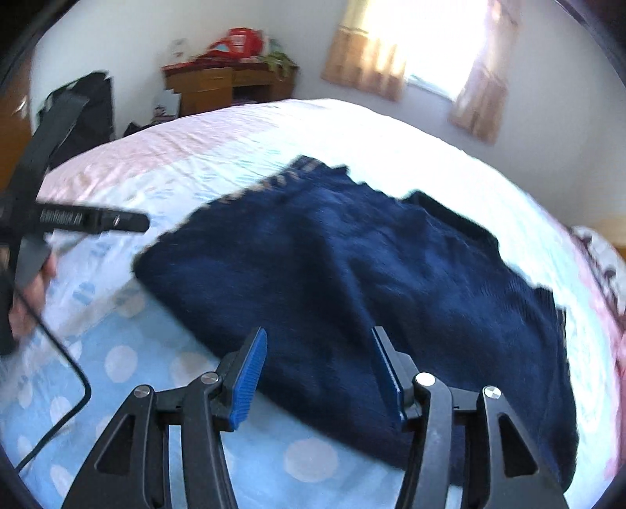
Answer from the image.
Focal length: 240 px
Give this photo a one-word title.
Laundry

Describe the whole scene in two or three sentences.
A dark navy garment is spread out on a bed covered with a pale blue and pink sheet patterned with dots. Black gripper fingers with blue pads reach in from the bottom edge, and a hand holding another black device is visible at the left. Behind the bed are a wooden desk with a red item on top, a dark bag and a bright window with tan curtains.

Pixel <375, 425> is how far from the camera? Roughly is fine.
109 millimeters.

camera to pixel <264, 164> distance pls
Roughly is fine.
322 millimeters.

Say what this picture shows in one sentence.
A gripper with blue-padded fingers is positioned in front of a navy garment lying on a bed in a bright room.

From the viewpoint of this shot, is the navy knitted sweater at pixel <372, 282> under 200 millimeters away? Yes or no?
Yes.

